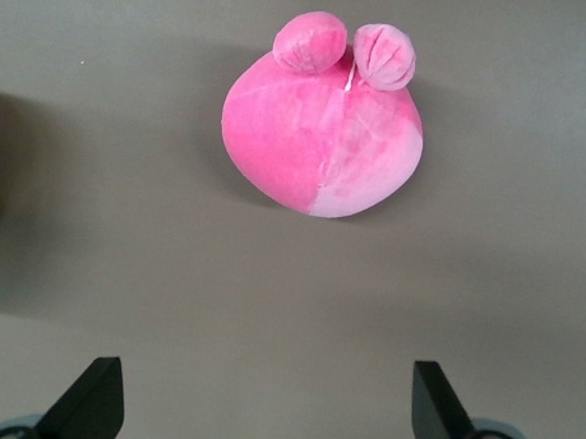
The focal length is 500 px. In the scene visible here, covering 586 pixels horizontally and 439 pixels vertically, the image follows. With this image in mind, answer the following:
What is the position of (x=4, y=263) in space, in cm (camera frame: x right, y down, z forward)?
(-33.3, 5.0, 58.0)

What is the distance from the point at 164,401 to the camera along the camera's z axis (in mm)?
612

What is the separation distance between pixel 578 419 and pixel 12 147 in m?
0.73

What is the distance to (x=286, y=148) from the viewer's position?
41.2 cm

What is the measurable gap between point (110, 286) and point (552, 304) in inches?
20.14

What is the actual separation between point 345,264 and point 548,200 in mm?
237

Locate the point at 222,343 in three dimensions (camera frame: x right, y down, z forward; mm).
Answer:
(-82, 146, 592)

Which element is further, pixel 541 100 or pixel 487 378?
pixel 487 378

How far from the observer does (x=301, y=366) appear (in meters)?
0.59

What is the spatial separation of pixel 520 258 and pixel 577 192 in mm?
96

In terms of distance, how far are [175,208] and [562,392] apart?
1.657 ft

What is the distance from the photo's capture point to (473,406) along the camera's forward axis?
0.60 meters

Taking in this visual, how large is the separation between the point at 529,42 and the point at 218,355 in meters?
0.49

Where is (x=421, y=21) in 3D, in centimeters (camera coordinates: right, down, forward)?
(13.5, -20.8, 50.2)

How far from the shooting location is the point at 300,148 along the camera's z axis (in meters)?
0.41

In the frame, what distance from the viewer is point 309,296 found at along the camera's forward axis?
0.57 meters

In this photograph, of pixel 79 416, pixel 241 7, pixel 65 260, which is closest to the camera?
pixel 79 416

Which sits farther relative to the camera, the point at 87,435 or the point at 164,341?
the point at 164,341

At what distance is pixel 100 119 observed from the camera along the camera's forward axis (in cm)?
53.8

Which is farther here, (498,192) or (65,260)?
(65,260)

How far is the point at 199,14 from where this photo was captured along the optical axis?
509mm

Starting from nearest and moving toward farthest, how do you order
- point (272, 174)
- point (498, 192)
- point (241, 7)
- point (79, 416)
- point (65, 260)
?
point (79, 416)
point (272, 174)
point (241, 7)
point (498, 192)
point (65, 260)

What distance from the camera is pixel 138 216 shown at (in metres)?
0.56
